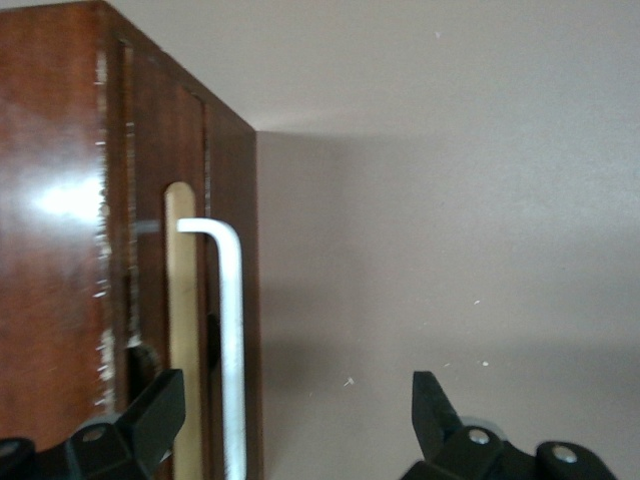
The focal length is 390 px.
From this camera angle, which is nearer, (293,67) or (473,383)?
(473,383)

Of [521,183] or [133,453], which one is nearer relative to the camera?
[133,453]

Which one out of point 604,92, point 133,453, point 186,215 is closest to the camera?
point 133,453

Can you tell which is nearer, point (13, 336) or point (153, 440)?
point (153, 440)

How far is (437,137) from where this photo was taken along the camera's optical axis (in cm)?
34.3

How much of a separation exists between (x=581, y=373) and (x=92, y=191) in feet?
1.255

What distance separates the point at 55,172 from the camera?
16.5cm

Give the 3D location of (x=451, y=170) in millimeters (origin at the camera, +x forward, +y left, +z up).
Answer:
(342, -116, 61)

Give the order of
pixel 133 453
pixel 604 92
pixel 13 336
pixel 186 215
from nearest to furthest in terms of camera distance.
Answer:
pixel 133 453 → pixel 13 336 → pixel 186 215 → pixel 604 92

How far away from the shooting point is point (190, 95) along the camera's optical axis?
0.234 meters

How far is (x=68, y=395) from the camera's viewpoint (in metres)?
0.164

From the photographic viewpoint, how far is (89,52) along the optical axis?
0.163 meters

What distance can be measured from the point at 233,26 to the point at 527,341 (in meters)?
0.395

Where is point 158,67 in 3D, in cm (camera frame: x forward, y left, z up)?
(20.2, 8.4, 9.0)

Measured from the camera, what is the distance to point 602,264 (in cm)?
32.3

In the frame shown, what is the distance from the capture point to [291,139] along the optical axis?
0.364 meters

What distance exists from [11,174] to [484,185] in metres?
0.325

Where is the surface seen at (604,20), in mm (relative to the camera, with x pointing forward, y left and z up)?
(322, -237, 183)

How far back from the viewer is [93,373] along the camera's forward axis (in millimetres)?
163

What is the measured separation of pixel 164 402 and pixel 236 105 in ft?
0.995

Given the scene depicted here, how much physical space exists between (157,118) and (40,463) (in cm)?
15.6

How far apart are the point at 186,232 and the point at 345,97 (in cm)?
21.2

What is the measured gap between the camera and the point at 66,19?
0.538ft
